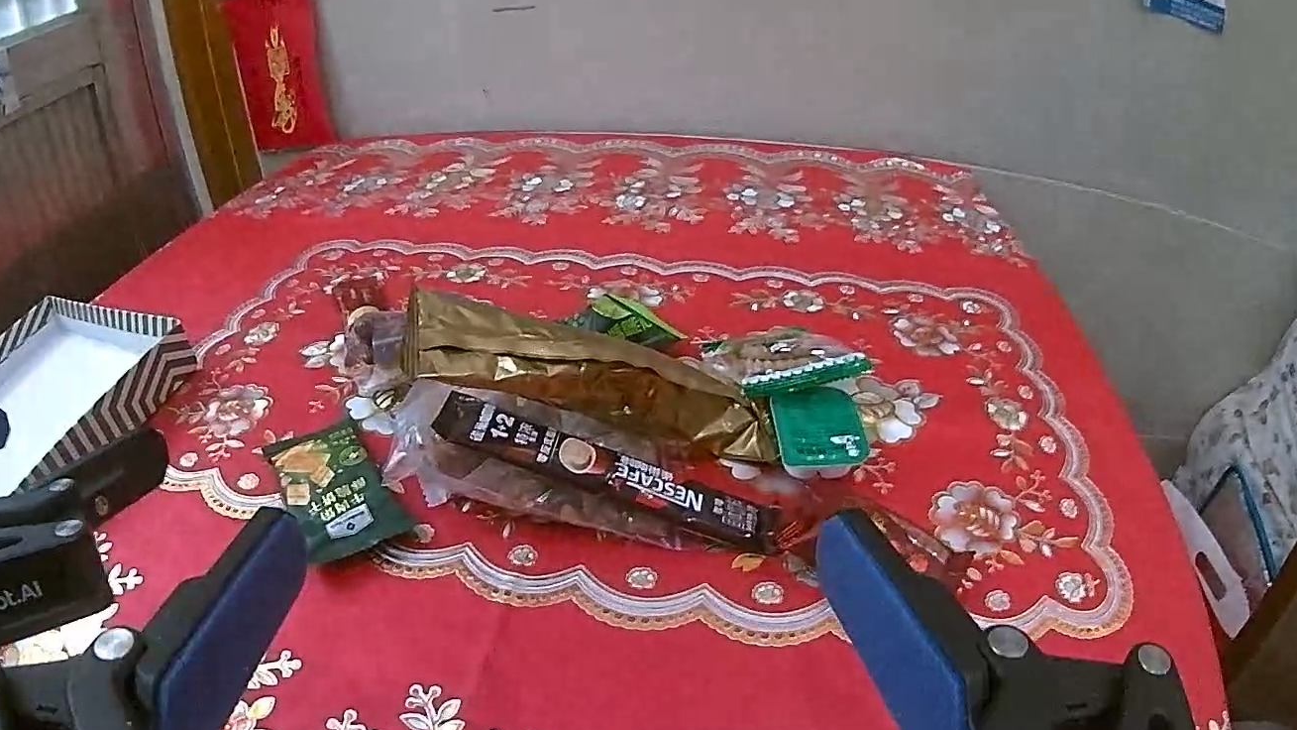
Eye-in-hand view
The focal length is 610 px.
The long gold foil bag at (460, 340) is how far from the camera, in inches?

8.3 in

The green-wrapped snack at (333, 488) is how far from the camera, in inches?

10.3 in

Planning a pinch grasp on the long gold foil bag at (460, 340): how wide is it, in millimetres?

31 mm

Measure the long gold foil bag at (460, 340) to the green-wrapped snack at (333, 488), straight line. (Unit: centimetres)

11.1 cm

